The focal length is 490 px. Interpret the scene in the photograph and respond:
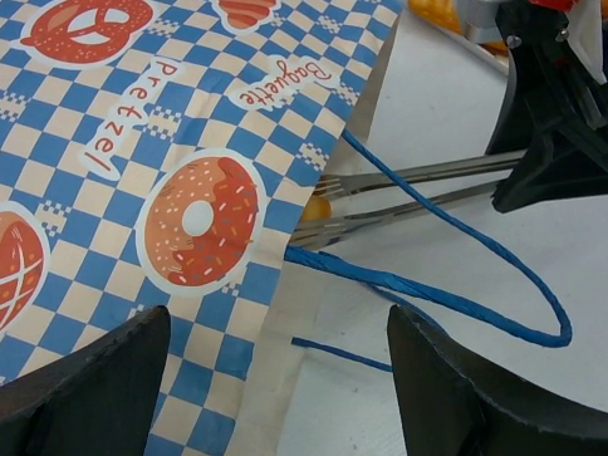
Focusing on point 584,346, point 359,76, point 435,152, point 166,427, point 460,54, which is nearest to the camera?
point 166,427

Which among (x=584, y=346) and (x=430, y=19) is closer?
(x=584, y=346)

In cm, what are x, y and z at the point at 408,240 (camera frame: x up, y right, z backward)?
(-1.0, 8.4, -39.3)

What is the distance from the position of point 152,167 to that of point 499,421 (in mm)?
140

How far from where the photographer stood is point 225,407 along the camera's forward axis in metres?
0.143

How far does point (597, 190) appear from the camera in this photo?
27.9 centimetres

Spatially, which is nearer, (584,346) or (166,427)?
(166,427)

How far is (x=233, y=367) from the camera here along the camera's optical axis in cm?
14.5

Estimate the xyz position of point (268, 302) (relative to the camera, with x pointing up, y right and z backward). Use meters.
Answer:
(-0.022, -0.011, -0.148)

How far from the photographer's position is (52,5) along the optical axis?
217 millimetres

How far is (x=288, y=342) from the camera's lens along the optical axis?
341 millimetres

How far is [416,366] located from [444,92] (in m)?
0.397

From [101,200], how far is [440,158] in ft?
1.073

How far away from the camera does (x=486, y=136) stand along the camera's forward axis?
0.446 meters

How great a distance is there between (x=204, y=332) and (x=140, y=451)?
39 millimetres

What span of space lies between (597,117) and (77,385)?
0.771 feet

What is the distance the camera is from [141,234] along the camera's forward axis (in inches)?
6.47

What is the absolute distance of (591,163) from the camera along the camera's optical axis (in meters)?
0.259

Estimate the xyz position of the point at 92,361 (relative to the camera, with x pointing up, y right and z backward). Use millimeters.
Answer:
(-26, -42, -97)

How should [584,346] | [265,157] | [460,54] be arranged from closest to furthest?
[265,157] → [584,346] → [460,54]

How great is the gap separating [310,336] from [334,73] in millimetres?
198

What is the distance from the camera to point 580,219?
1.385ft

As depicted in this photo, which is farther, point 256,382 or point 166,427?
point 256,382
